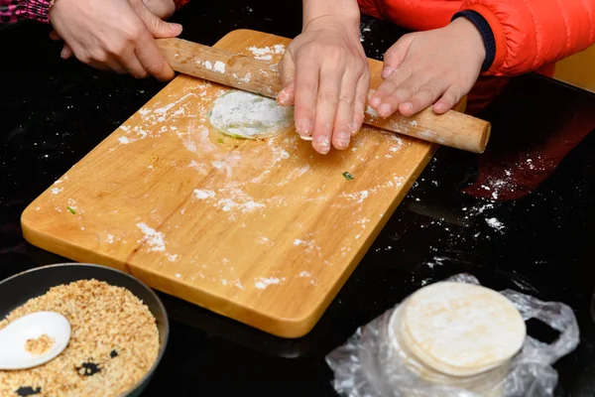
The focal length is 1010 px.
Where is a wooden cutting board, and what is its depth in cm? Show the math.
Pixel: (227, 205)
Edges: (31, 205), (394, 208)
Size in the image = √((394 − 31)² + (208 − 205)²) = 363 px
Real size ≈ 33.6 cm
Distance from the camera = focal length × real size ÷ size in the image = 1010 × 33.6 ÷ 363 = 93.5 cm
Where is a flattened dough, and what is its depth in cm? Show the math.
Pixel: (461, 328)
Edges: (402, 320), (525, 336)
Size in the image = √((525 − 402)² + (336 − 320)²) = 124 px
Real size ≈ 9.7 cm
Distance from the camera = focal length × real size ÷ size in the image = 1010 × 9.7 ÷ 124 = 79.0 cm
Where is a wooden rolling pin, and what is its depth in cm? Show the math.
Pixel: (270, 86)
Edges: (160, 48), (487, 140)
Size in the image = √((487 − 160)² + (140 − 48)²) = 340 px
Real size ≈ 35.3 cm
Distance from the camera = focal length × real size ÷ size in the image = 1010 × 35.3 ÷ 340 = 104.9 cm
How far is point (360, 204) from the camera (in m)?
0.938
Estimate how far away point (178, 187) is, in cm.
96.0
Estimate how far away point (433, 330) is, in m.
0.788
